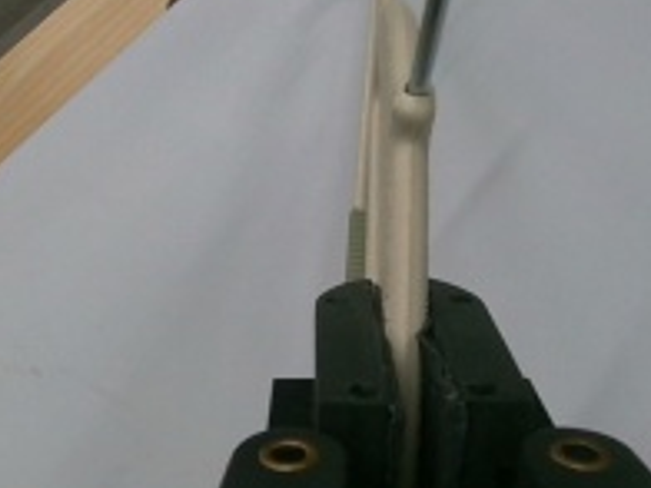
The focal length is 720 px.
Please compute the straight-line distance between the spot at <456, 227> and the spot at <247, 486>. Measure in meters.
0.184
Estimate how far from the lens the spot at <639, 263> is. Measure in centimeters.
21.8
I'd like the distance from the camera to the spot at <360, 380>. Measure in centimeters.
8.3
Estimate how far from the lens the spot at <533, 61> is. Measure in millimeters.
276
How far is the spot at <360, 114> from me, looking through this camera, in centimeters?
28.0
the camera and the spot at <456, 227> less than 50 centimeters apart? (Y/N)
Y
